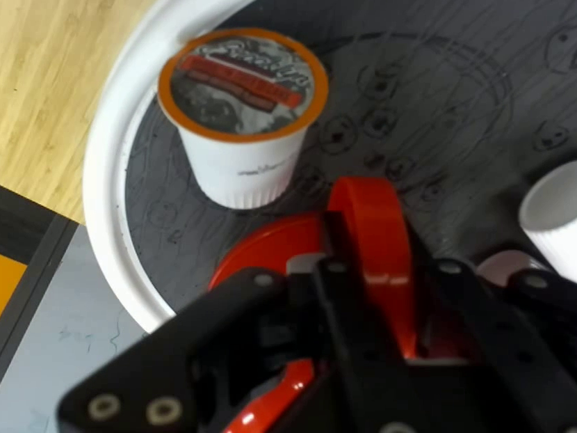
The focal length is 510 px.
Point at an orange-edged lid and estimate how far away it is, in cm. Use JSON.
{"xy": [242, 85], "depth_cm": 14.4}
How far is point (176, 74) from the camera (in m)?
0.15
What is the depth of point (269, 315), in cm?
11.6
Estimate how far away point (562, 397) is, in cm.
7.7
